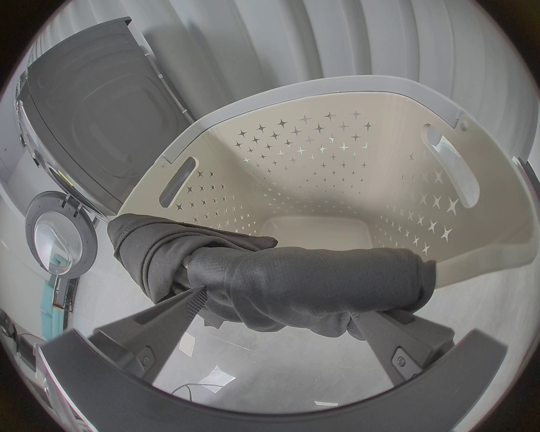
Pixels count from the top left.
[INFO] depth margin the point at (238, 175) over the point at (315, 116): 13.6 cm.
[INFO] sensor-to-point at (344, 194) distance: 31.8 cm.
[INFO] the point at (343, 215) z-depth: 38.4 cm.
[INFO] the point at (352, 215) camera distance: 37.2 cm.
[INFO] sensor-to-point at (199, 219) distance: 27.2 cm.
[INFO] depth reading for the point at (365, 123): 18.0 cm.
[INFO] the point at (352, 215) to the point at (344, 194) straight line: 9.0 cm.
